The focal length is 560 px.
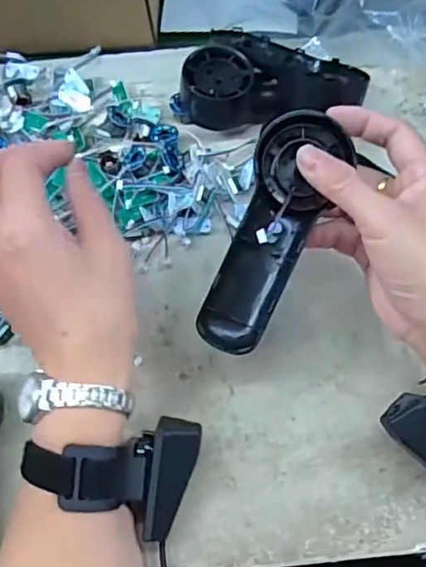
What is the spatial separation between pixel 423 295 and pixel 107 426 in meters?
0.191

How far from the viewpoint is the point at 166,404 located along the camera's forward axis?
385mm

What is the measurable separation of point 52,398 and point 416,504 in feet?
0.771

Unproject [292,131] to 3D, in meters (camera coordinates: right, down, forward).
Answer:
(0.049, -0.092, 0.357)

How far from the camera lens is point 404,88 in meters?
0.505

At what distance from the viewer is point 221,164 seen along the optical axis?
0.462 meters

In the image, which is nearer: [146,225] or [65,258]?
[65,258]

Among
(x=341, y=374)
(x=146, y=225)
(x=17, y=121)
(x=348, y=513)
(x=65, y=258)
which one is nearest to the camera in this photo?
(x=65, y=258)

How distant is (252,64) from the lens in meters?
0.474

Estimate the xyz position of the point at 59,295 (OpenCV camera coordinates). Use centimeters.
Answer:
(-7.9, 0.7, 30.1)

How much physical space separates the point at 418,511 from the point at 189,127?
345mm

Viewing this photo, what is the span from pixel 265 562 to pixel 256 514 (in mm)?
30

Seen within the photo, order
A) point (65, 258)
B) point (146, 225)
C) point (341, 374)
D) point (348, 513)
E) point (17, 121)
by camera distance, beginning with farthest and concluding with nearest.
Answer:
point (17, 121), point (146, 225), point (341, 374), point (348, 513), point (65, 258)

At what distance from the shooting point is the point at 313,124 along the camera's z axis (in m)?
0.354

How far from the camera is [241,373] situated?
394mm

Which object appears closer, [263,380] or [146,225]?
[263,380]

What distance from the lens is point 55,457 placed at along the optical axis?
0.294 m

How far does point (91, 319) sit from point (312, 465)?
6.86 inches

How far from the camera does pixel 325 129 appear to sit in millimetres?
352

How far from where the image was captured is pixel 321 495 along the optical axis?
0.351 m

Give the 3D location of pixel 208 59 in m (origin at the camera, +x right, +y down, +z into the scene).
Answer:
(-0.003, -0.177, 0.479)

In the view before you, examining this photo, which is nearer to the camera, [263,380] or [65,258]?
[65,258]

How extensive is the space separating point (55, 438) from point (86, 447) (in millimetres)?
17
